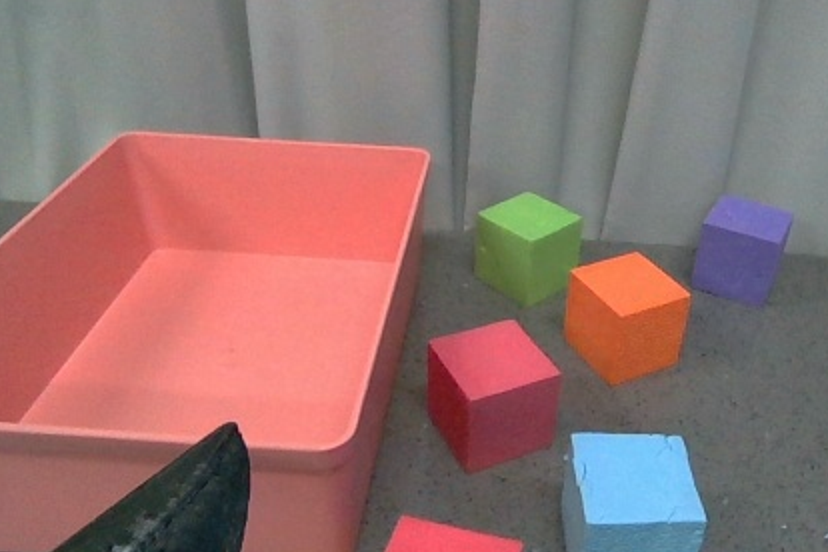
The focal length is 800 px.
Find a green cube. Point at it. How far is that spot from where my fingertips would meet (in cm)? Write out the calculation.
Where the fingertips would meet: at (584, 455), depth ≈ 10.2 cm
Green cube: at (529, 237), depth ≈ 61.1 cm
Forward = object depth − fingertip depth = 61.1 − 10.2 = 50.9 cm
Right of the fingertips ≈ 0.9 cm
Down from the fingertips ≈ -7.4 cm
Straight-line distance = √(forward² + right² + down²) = √(50.9² + 0.9² + (-7.4)²) = 51.4 cm
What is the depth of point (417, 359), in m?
0.574
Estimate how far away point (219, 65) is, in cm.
66.9
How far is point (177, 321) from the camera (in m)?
0.590
